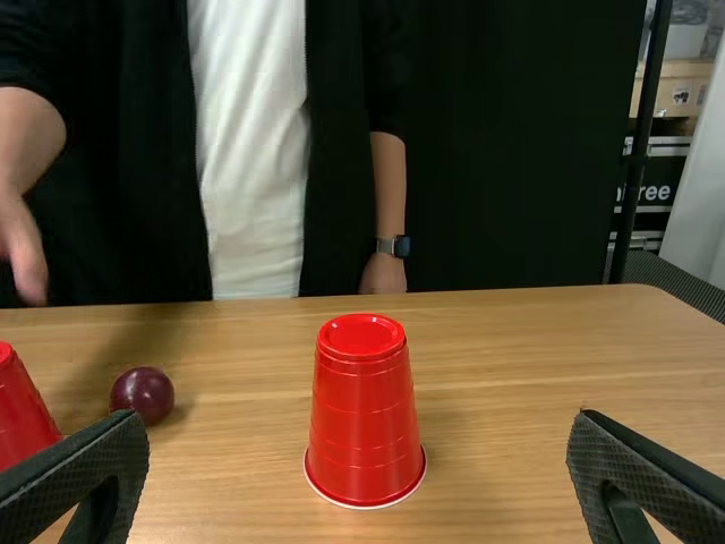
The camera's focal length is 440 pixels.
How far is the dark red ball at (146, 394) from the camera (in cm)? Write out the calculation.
Actual size ≈ 5.6 cm
Opposite edges: (115, 382), (174, 405)
Size in the image = √((174 − 115)² + (405 − 382)²) = 63 px
Depth = focal length × actual size ÷ size in the image = 440 × 5.6 ÷ 63 = 39.1 cm
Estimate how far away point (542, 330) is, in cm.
53.6
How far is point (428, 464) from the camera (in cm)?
34.4
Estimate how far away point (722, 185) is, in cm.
177.0
